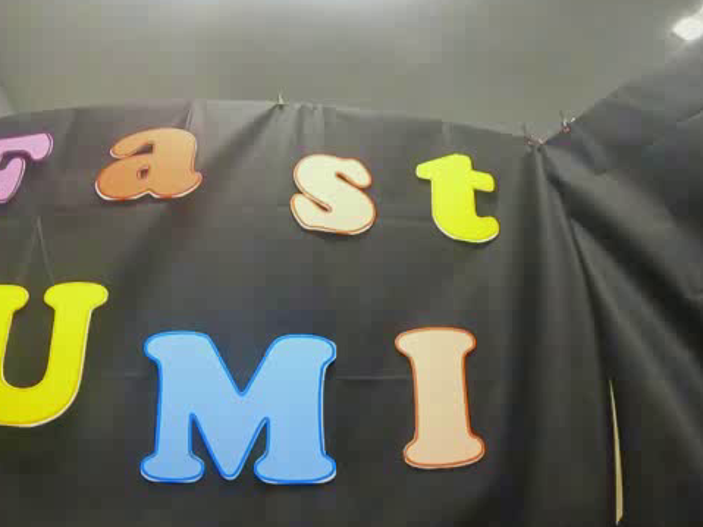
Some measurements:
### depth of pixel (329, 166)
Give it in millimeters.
1018 millimeters

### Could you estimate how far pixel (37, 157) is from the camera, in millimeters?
925 millimeters

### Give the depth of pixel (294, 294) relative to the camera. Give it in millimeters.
827 millimeters

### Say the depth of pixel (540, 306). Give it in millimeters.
906 millimeters

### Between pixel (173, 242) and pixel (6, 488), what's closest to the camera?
Pixel (6, 488)

